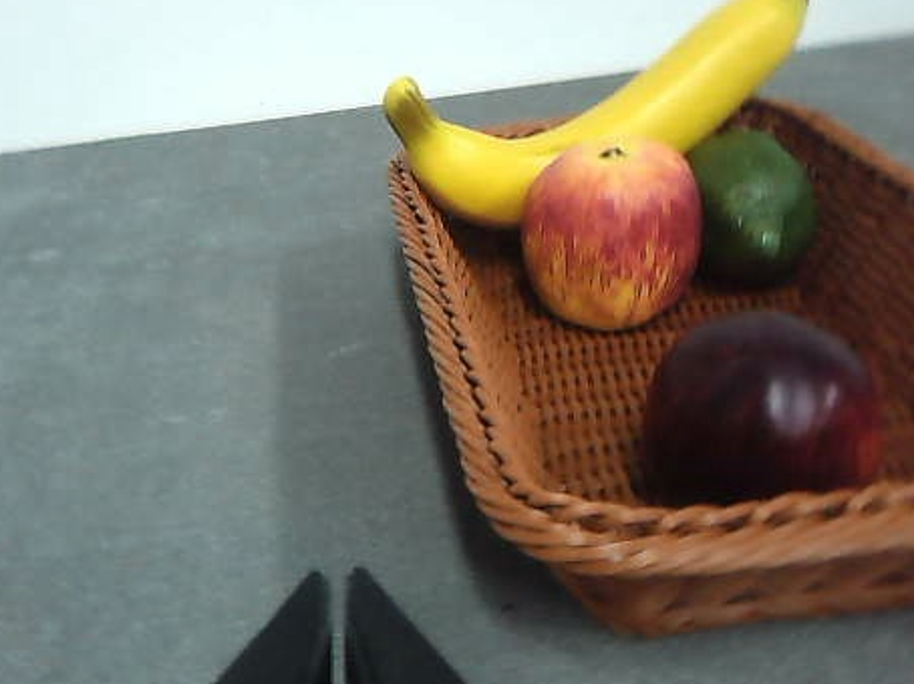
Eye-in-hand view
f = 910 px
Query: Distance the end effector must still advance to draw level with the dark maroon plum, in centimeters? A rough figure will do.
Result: 12cm.
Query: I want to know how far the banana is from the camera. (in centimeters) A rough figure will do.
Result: 41cm.
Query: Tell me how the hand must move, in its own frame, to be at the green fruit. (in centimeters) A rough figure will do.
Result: Right 16cm, then up 1cm, then forward 26cm.
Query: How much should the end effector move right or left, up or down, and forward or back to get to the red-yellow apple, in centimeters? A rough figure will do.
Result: Right 10cm, then up 0cm, then forward 23cm.
